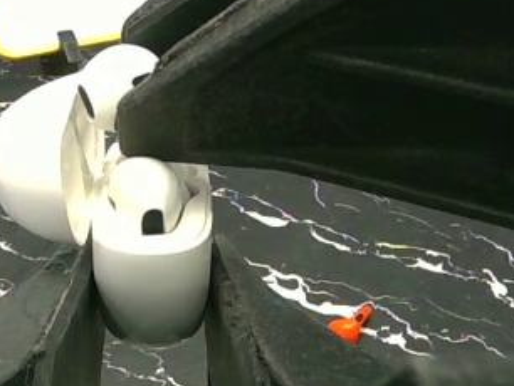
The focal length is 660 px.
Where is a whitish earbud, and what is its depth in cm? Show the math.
Location: (146, 192)
Edge pixels: (109, 177), (181, 213)
Size in pixels = sqrt((181 - 109)^2 + (213 - 177)^2) = 80 px
Actual size: about 1.4 cm
Distance from the camera = focal length * actual size / size in pixels = 660 * 1.4 / 80 = 11.5 cm
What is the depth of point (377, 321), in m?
0.361
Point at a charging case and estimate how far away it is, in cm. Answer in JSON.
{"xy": [49, 155], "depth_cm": 10.4}
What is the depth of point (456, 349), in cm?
34.7
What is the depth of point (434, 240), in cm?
41.3
